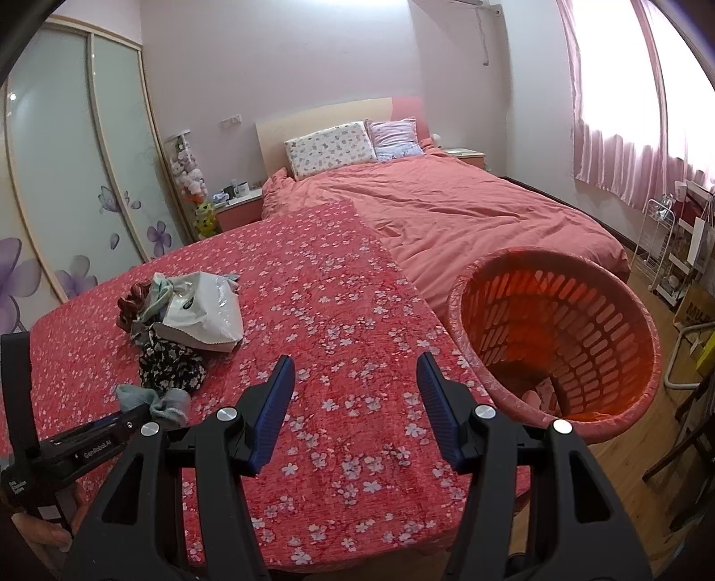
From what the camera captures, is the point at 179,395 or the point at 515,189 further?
the point at 515,189

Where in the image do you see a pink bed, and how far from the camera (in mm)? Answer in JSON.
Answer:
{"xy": [469, 210], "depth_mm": 1065}

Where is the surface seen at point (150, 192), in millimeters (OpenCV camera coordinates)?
(-1559, -737, 1533)

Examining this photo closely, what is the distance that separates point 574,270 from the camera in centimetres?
29.9

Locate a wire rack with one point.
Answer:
(662, 250)

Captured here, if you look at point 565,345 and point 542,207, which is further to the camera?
point 542,207

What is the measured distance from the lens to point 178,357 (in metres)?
0.214

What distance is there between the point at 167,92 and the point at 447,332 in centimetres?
266.4

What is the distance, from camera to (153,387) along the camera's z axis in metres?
0.201

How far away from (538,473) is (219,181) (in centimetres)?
254.5

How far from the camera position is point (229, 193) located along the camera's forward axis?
6.539 feet

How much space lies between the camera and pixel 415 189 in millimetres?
1384

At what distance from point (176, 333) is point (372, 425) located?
19.0 cm

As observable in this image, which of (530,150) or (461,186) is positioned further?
(530,150)

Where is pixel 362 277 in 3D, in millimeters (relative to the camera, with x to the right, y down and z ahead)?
(4, -16, 321)

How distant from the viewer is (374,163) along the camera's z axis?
194.6 centimetres

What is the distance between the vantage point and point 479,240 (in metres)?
0.828

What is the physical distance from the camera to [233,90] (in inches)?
64.34

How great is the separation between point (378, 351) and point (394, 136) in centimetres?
224.8

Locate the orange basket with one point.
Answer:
(626, 322)
